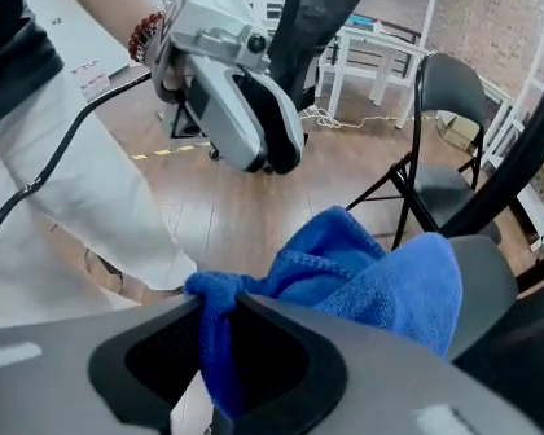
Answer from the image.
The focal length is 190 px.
The depth of pixel (363, 80) is 233.3 cm.
Looking through the camera, pixel (257, 88) is about 14.9 cm away.
Between pixel (238, 304) and pixel (381, 162), the lens is nearest to pixel (238, 304).
As far as I can tell, pixel (284, 180) is 108.9 cm from the camera.
